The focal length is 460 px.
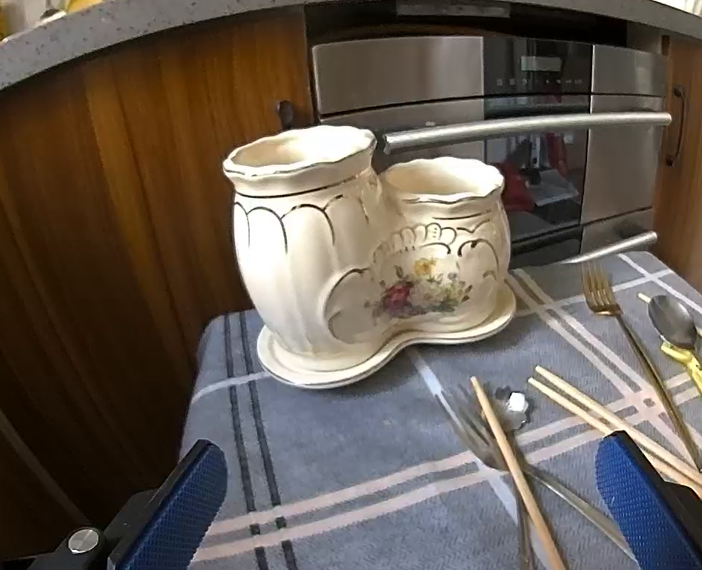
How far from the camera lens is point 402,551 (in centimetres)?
18.8

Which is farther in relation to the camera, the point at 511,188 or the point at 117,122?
the point at 511,188

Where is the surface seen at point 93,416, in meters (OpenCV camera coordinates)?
(-0.318, 0.151, 0.474)

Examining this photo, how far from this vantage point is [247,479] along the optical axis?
0.774 ft

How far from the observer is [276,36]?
0.380 m

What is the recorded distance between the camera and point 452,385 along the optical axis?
0.920 feet

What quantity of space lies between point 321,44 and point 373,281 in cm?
28.2

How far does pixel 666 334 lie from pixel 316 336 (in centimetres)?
23.6

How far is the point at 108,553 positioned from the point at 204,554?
16.0 cm

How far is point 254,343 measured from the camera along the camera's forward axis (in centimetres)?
34.4

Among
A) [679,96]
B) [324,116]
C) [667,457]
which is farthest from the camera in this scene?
[679,96]

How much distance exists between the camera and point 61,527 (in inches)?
18.72

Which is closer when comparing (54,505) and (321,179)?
(321,179)

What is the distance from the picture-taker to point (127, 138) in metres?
0.373

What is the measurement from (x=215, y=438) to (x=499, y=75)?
0.475 metres

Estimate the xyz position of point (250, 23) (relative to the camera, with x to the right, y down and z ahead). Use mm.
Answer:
(-99, -240, 366)

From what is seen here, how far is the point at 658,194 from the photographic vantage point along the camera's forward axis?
26.48 inches

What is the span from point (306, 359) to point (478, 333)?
0.366 feet

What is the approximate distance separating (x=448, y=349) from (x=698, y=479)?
188 mm

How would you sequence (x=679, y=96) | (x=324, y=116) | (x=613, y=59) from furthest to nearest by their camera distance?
(x=679, y=96) > (x=613, y=59) > (x=324, y=116)

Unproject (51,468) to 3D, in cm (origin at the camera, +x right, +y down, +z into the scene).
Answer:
(-40.7, 22.8, 47.6)

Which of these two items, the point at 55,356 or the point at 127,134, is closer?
the point at 127,134

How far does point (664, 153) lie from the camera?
63.0 centimetres
